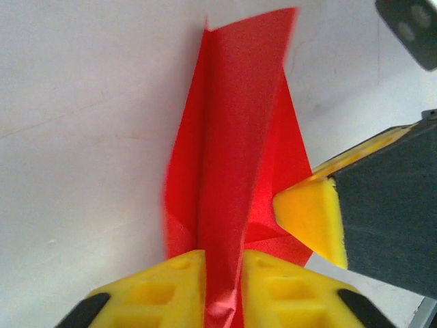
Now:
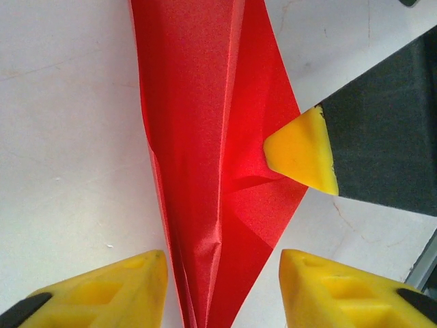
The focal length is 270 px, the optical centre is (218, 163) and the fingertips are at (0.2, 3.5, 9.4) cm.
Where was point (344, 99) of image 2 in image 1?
[357, 175]
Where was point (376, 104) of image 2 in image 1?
[391, 185]
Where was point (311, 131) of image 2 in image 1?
[322, 201]
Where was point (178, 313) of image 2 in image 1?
out of view
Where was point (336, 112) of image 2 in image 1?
[349, 187]
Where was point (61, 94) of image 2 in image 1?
[58, 151]
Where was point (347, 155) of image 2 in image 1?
[358, 231]
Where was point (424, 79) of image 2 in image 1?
out of view
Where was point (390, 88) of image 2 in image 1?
[406, 171]
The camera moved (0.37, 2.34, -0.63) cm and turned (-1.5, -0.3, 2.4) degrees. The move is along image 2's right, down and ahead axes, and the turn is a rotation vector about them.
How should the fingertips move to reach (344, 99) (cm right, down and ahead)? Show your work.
Same point in image 1: (357, 175)
Lens distortion: small
Corrected for the turn = (357, 175) rotated by (1.5, 0.3, -2.4) degrees = (359, 162)
Parallax in y = 162 − 99 = 63 px
Pixels from centre = 162 − 163 = -1 px
Depth = (focal length × move down − pixels from centre × move ahead) / parallax = (270 × 2.34 − (-1) × (-0.63)) / 63 = (631.8 − 0.63) / 63 = 631.17 / 63 = 10.0 cm
Right of the camera = (x − centre x) × depth / focal length = (344 − 218) × 10.0 / 270 = 4.7 cm
Down from the camera = (y − centre y) × depth / focal length = (99 − 163) × 10.0 / 270 = -2.4 cm
From the fingertips = (right, down, depth) − fingertips = (4.7, -2.4, 10.0) − (0.2, 3.5, 9.4) = (4.5, -5.9, 0.6) cm
Between the fingers? no
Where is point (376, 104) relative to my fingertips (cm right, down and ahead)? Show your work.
Same point in image 1: (391, 185)
Lens distortion: small
Corrected for the turn = (391, 185) rotated by (1.5, 0.3, -2.4) degrees = (393, 171)
Parallax in y = 171 − 104 = 67 px
Pixels from centre = 171 − 163 = 8 px
Depth = (focal length × move down − pixels from centre × move ahead) / parallax = (270 × 2.34 − 8 × (-0.63)) / 67 = (631.8 − (-5.04)) / 67 = 636.84 / 67 = 9.5 cm
Right of the camera = (x − centre x) × depth / focal length = (376 − 218) × 9.5 / 270 = 5.6 cm
Down from the camera = (y − centre y) × depth / focal length = (104 − 163) × 9.5 / 270 = -2.1 cm
From the fingertips = (right, down, depth) − fingertips = (5.6, -2.1, 9.5) − (0.2, 3.5, 9.4) = (5.4, -5.6, 0.1) cm
Between the fingers? no
